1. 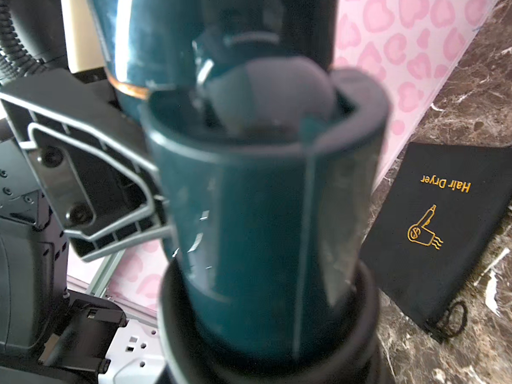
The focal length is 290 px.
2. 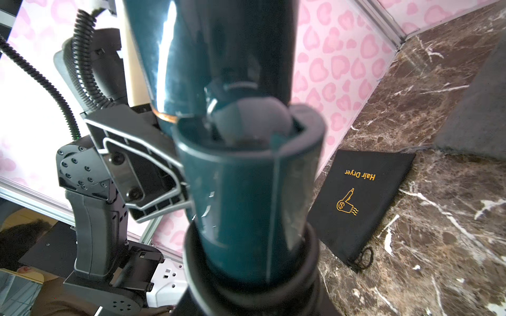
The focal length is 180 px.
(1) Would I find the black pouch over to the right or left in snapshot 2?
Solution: right
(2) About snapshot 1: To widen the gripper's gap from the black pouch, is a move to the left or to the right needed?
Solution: left
